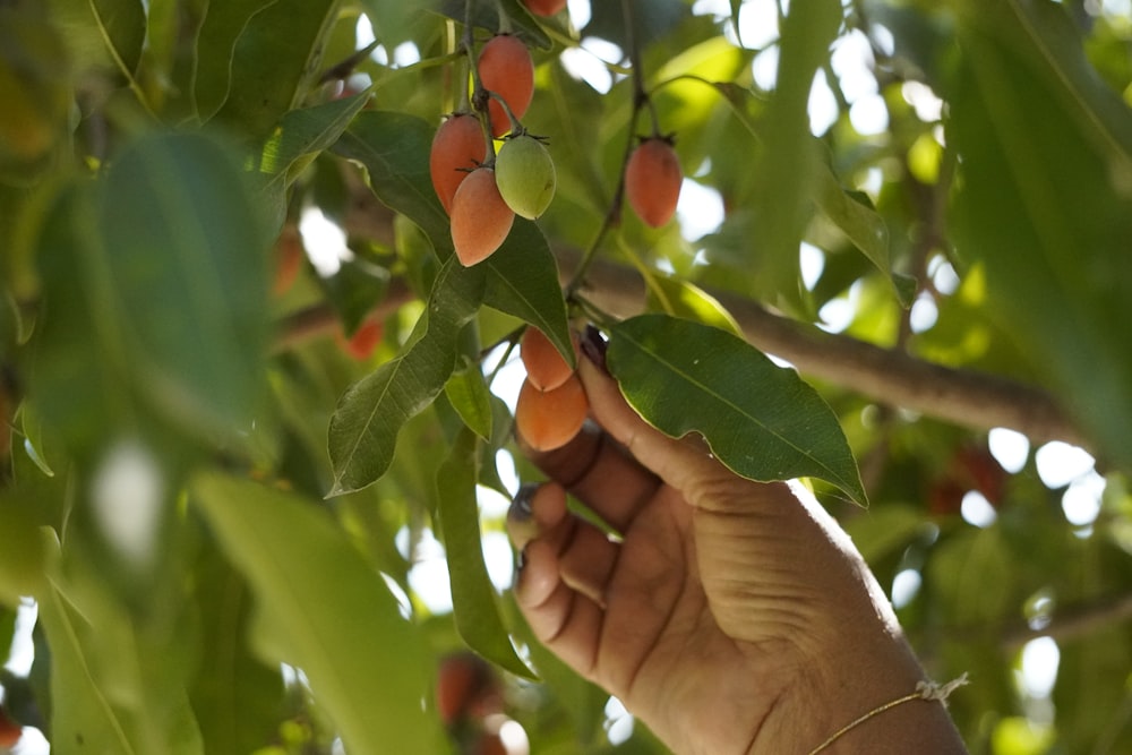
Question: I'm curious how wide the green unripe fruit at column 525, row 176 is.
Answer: 0.020m

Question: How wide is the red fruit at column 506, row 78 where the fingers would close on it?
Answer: 0.019m

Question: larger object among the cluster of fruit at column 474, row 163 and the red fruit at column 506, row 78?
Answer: the cluster of fruit

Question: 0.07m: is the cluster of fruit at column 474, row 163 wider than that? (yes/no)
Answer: no

